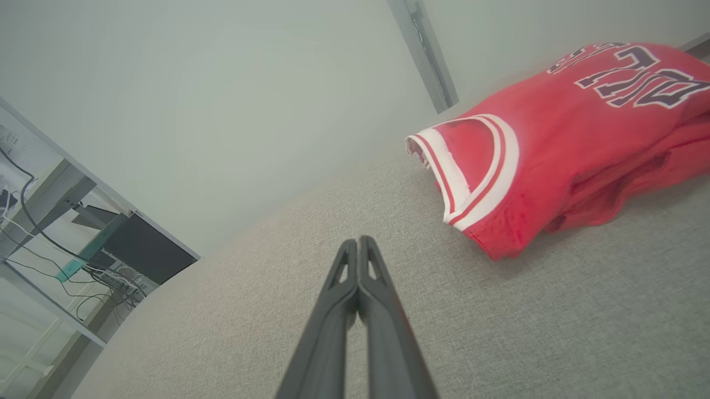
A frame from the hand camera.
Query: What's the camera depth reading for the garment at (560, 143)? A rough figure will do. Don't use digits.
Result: Eighteen centimetres.
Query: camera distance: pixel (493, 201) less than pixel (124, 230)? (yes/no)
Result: Yes.
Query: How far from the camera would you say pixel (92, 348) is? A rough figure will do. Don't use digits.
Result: One hundred fifty-four centimetres.
